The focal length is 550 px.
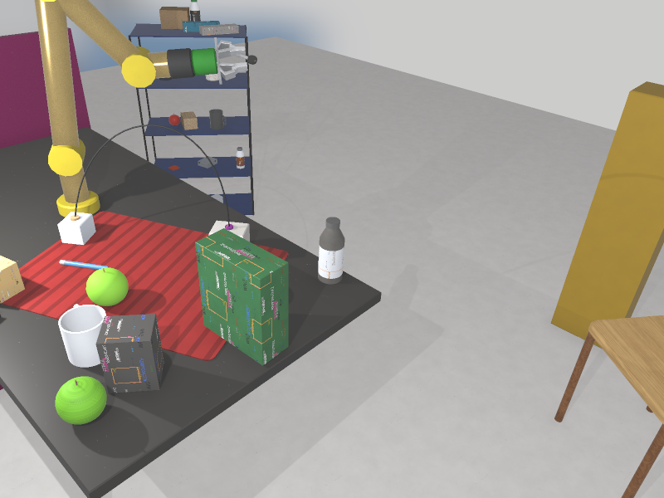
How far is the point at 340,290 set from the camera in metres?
1.198

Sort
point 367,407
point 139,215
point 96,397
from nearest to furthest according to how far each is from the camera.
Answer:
point 96,397
point 139,215
point 367,407

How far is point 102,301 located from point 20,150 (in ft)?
3.015

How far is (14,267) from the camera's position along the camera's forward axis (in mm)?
1111

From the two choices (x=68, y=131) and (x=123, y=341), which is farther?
(x=68, y=131)

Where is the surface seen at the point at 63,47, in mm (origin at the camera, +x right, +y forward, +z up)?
(-583, 1205, 437)

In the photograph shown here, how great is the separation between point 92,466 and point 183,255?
55.5 cm

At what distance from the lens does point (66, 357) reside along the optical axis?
3.269 ft

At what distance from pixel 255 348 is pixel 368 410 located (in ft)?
3.891

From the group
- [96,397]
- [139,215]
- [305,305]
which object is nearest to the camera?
[96,397]

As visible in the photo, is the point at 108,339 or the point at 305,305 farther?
the point at 305,305

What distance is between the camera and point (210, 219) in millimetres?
1423

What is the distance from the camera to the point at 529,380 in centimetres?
222.5

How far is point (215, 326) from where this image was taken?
1.051m

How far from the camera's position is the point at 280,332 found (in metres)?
0.998

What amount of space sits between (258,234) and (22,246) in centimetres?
54.1

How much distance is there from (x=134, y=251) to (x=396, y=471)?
114.8 centimetres

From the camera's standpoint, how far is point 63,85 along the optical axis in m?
1.241

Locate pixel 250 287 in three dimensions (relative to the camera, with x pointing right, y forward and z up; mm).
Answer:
(-135, 919, -64)

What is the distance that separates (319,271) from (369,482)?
0.943 m

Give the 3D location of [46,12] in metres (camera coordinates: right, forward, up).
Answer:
(-0.595, 1.154, 0.493)

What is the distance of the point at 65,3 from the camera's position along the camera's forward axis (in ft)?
3.805
